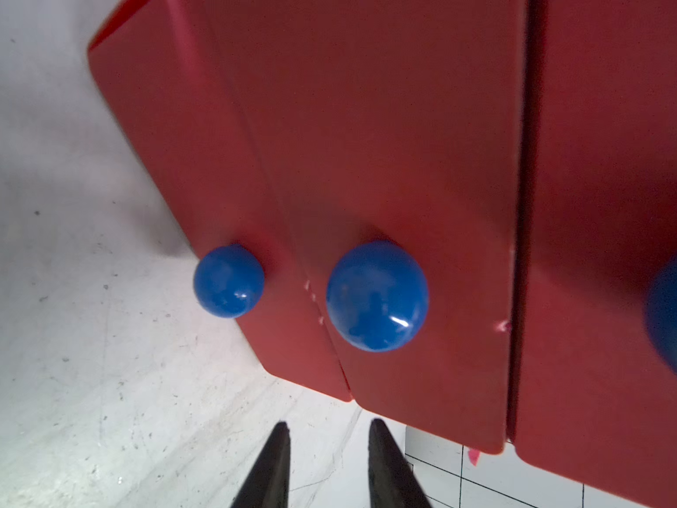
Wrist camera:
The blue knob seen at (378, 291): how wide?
A grasp on the blue knob seen at (378, 291) requires a jaw opening of about 2.9 cm.
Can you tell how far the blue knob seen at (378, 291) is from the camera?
The blue knob seen at (378, 291) lies at roughly 8.1 cm from the camera.
